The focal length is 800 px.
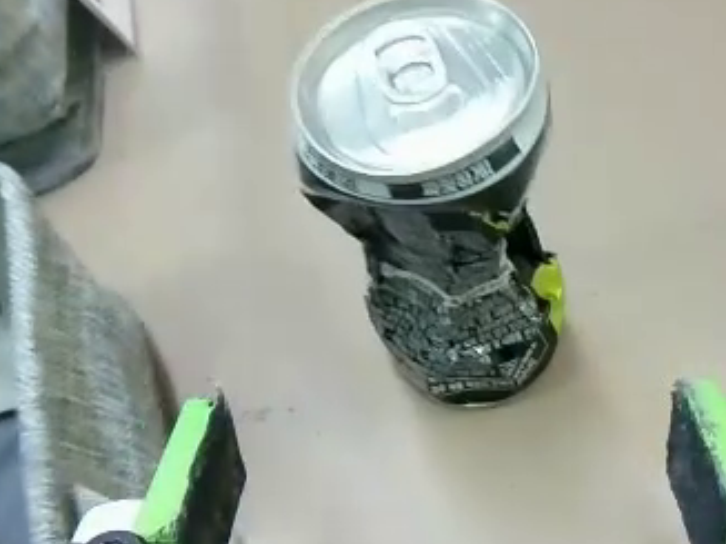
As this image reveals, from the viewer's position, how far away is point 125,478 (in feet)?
0.685

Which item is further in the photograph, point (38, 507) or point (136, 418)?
point (136, 418)

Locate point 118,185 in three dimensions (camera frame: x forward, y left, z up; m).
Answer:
(0.356, 0.112, 0.038)

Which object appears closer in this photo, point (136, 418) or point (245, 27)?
point (136, 418)

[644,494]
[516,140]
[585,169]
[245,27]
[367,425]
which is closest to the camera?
[516,140]

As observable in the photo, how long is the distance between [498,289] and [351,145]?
0.237ft

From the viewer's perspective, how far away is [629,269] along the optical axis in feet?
0.920

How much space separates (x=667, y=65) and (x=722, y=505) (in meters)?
0.278

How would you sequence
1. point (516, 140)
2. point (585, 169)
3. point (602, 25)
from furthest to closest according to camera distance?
1. point (602, 25)
2. point (585, 169)
3. point (516, 140)

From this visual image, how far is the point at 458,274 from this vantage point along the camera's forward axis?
8.07 inches

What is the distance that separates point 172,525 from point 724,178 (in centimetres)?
26.1

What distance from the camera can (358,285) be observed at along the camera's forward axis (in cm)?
29.9

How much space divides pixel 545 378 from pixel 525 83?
0.129 meters

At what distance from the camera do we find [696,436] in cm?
12.1

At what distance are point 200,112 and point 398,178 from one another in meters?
0.237

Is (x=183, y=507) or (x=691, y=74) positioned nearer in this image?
(x=183, y=507)

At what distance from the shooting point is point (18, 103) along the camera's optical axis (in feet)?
1.057

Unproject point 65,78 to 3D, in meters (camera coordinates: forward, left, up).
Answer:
(0.346, 0.138, 0.086)

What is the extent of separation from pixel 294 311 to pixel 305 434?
0.164 feet

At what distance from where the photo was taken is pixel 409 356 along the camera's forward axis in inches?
9.83

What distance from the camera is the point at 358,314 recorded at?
0.292 meters

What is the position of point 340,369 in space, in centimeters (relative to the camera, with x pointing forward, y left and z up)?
(28.0, 0.8, -3.4)

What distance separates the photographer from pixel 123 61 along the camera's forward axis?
411 mm
